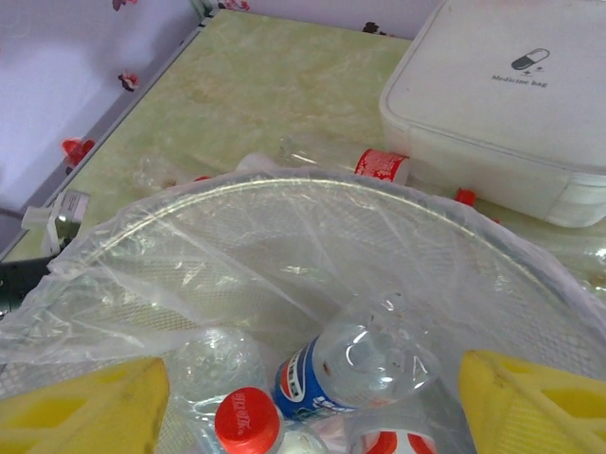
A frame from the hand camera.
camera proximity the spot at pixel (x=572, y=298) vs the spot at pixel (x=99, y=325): spot at pixel (x=572, y=298)
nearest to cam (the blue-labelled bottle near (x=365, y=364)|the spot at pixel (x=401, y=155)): blue-labelled bottle near (x=365, y=364)
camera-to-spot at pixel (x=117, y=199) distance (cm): 59.0
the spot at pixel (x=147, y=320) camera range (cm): 20.8
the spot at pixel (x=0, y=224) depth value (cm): 66.1
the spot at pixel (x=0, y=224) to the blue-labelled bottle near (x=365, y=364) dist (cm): 74.6
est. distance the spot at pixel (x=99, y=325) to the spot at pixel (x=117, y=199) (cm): 45.5
